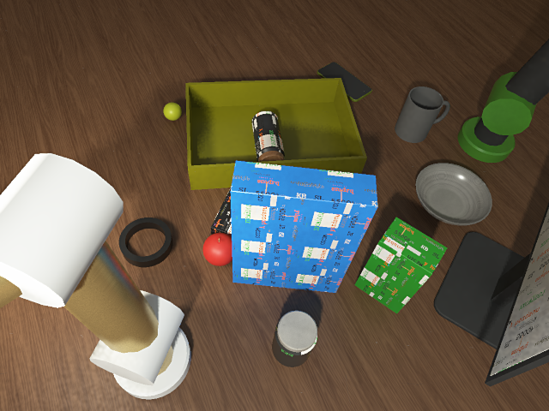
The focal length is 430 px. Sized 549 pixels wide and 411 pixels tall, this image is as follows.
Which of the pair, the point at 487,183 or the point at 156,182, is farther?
the point at 487,183

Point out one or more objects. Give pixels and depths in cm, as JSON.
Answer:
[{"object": "jar", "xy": [294, 338], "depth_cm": 66.0}, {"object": "box", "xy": [400, 265], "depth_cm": 69.2}, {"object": "ball", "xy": [172, 111], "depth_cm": 100.8}]

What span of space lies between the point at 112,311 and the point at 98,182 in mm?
164

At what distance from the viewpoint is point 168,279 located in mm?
810

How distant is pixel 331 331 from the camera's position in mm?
776

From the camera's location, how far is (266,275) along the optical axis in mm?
777

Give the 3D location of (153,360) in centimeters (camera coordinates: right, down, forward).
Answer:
(-16.5, 21.0, 57.8)

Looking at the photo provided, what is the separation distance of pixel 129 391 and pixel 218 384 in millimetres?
140

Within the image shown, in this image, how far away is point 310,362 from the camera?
0.743 meters

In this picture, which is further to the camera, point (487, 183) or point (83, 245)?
point (487, 183)

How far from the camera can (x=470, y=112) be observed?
1.132 m

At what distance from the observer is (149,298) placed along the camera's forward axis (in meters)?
0.604

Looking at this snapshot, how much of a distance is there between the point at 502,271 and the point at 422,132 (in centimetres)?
36.7

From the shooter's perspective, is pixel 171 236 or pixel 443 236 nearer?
pixel 171 236

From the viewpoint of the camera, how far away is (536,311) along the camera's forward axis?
1.862 ft

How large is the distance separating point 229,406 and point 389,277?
341 millimetres

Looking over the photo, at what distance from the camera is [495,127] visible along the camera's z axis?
3.149 feet

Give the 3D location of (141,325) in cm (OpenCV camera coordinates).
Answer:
(-16.7, 15.2, 53.6)
